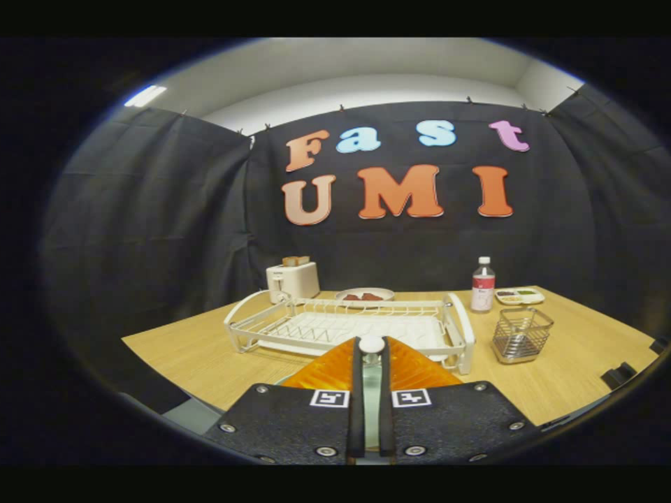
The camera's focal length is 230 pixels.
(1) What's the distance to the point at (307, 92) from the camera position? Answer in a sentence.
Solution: It's roughly 119.7 cm from the lens.
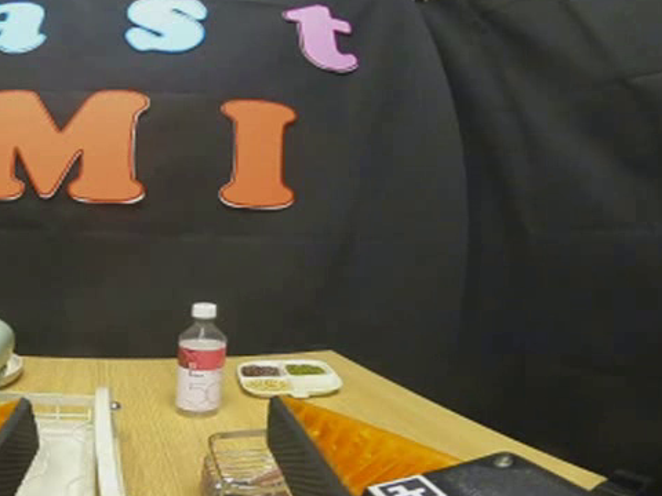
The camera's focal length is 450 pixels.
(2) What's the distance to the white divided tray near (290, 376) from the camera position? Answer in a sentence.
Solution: It's roughly 71.7 cm from the lens.
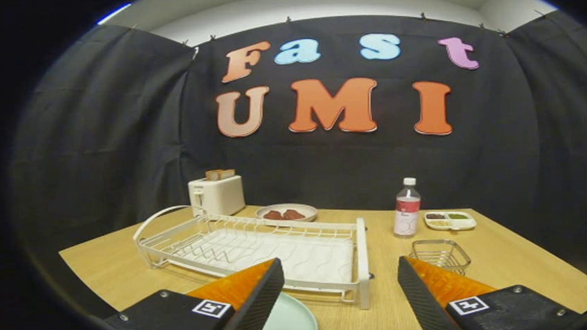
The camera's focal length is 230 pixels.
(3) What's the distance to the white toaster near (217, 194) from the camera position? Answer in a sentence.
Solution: It's roughly 70.1 cm from the lens.
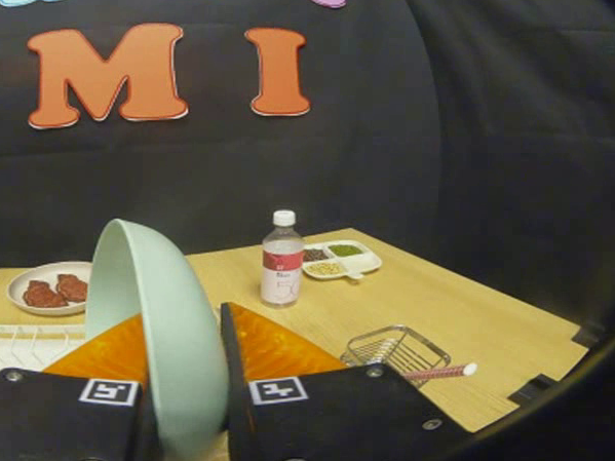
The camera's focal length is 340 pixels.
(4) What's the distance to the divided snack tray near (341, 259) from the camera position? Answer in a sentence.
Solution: It's roughly 66.5 cm from the lens.
